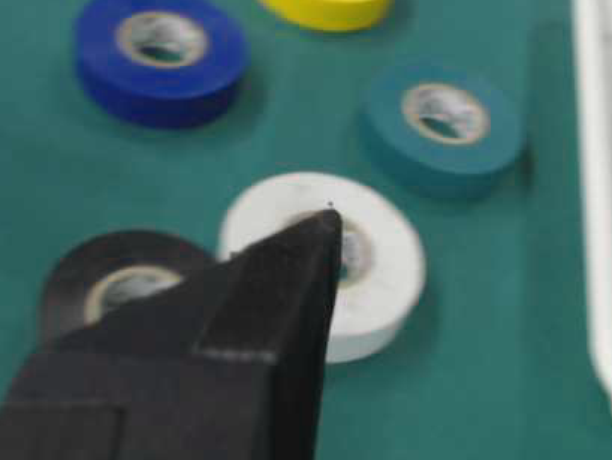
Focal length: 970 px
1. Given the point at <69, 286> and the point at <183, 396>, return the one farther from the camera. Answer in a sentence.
The point at <69, 286> is the farther one.
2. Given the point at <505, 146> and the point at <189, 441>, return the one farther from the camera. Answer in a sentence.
The point at <505, 146> is the farther one.
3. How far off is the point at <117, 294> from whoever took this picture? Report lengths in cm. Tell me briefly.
Estimated at 34.6 centimeters.
